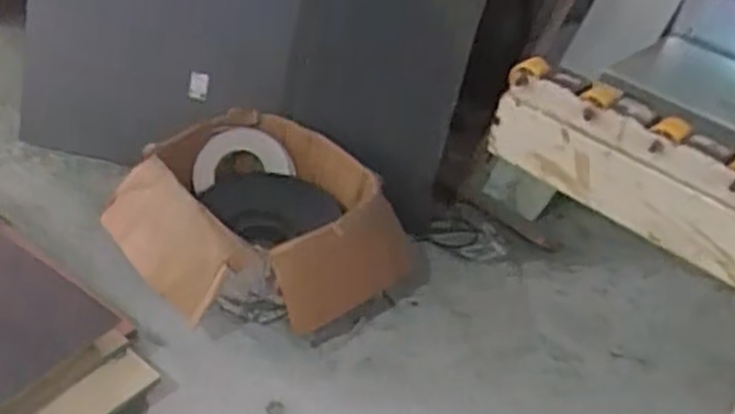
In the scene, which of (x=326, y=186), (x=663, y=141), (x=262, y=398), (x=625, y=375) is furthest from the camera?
(x=326, y=186)

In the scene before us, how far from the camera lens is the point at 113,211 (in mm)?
1679

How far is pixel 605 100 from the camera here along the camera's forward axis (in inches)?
26.98

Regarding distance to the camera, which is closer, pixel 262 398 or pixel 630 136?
pixel 630 136

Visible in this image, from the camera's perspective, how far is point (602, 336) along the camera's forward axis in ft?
5.847

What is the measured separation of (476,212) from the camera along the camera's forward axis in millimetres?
2051

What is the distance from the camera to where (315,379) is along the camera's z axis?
157.1cm

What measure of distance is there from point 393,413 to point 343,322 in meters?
0.233

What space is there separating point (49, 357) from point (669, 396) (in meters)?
1.212

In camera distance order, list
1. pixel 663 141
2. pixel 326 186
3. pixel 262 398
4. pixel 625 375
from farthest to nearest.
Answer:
pixel 326 186 → pixel 625 375 → pixel 262 398 → pixel 663 141

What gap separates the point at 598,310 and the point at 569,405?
0.307 meters

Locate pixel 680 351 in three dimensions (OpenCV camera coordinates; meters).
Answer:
(0.643, 0.306, 1.738)

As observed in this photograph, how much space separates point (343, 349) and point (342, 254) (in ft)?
0.697

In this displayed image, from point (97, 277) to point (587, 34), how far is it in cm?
145.4

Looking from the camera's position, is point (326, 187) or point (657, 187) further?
point (326, 187)

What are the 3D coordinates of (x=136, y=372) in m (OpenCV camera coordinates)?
(-0.431, 0.309, 1.402)

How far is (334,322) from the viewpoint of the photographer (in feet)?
5.396

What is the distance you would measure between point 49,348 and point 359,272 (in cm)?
62.7

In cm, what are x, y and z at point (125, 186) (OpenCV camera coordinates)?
(-54.1, -4.5, 168.9)

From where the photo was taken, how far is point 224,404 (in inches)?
58.08

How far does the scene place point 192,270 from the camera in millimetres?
1549

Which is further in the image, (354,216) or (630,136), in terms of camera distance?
(354,216)

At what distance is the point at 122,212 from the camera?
167.2cm
